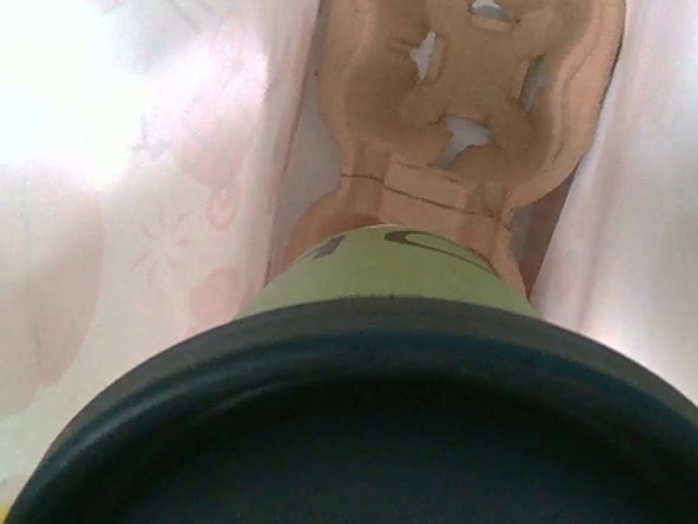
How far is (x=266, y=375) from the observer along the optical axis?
58 millimetres

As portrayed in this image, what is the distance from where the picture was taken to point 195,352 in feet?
0.203

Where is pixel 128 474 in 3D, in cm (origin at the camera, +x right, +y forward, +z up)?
(-2.2, 6.5, -2.1)

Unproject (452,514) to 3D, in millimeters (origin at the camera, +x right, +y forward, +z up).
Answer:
(9, 53, -21)

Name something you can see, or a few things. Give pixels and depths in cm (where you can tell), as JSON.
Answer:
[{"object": "black lid", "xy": [395, 506], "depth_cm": 5.3}, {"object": "takeout coffee", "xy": [395, 273]}, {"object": "brown cardboard carrier", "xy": [471, 56]}]

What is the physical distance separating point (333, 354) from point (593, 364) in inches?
0.94

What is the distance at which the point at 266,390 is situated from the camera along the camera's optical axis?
6.1 cm

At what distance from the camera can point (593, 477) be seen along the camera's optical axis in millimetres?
60

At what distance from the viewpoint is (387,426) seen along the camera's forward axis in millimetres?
61

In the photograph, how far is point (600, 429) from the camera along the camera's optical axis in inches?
2.45

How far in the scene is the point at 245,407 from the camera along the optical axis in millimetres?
63

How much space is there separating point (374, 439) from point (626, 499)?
0.081ft

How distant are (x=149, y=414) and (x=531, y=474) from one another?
0.115 ft

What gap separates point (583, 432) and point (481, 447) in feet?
0.039

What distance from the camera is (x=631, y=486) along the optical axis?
0.062 metres
